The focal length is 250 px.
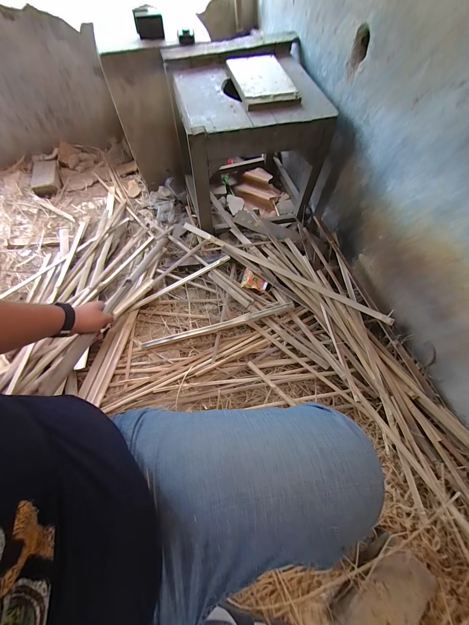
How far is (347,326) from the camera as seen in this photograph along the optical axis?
760 mm

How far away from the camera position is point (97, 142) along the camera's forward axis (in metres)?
1.190

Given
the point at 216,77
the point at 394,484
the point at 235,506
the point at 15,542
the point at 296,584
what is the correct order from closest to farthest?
the point at 15,542
the point at 235,506
the point at 296,584
the point at 394,484
the point at 216,77

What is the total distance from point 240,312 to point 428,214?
0.559 meters

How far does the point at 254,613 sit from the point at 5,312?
28.65 inches

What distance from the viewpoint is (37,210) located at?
3.501 ft

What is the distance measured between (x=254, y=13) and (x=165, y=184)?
73.3cm

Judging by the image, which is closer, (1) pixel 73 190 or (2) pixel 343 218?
(2) pixel 343 218

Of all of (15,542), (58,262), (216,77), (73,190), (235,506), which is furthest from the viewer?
(73,190)

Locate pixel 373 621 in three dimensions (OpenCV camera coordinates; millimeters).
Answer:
(263, 586, 468)

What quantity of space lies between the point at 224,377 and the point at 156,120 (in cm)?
105.4

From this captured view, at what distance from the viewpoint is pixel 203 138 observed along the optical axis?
0.645 meters

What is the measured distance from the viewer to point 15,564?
0.155m

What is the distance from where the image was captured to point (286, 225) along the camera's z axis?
1.024m

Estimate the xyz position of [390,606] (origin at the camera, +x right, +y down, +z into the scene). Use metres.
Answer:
(0.299, 0.564, 0.473)

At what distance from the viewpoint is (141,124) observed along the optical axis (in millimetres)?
1018

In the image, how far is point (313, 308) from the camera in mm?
813

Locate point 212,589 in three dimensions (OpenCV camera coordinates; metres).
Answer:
(-0.025, 0.315, 0.281)

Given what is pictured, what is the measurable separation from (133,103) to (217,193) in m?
0.445

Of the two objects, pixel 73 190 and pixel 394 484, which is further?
pixel 73 190

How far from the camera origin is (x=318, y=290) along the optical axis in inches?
31.56

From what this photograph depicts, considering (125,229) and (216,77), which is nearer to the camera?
(216,77)

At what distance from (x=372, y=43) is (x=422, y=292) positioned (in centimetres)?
59.6
